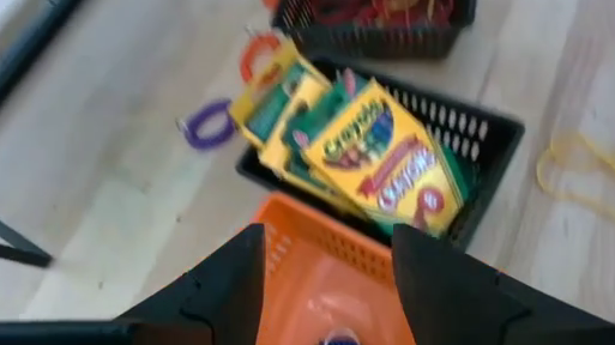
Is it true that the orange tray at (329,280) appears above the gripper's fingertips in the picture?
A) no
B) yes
A) no
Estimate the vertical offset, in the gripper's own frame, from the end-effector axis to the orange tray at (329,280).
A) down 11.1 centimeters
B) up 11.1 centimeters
A) down 11.1 centimeters
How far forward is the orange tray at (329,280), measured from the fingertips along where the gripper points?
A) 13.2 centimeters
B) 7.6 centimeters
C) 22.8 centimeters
A) 13.2 centimeters
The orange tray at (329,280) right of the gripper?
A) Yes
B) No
A) Yes
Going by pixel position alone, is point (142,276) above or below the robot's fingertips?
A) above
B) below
B) below
